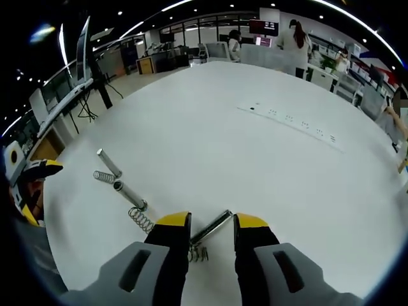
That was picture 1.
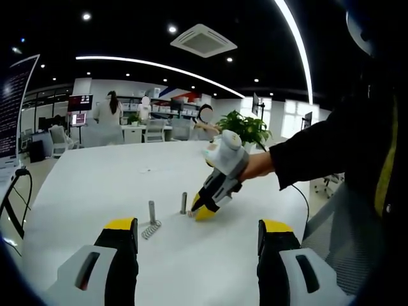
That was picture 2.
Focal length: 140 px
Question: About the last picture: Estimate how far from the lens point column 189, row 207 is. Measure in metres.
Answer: 0.342m

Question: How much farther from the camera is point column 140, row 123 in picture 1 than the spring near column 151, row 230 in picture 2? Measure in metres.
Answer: 0.054m

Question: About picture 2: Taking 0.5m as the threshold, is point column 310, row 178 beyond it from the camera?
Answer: No

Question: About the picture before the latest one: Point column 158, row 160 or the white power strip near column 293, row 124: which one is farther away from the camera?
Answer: The white power strip near column 293, row 124

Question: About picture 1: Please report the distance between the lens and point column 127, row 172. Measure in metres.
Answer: 0.194m

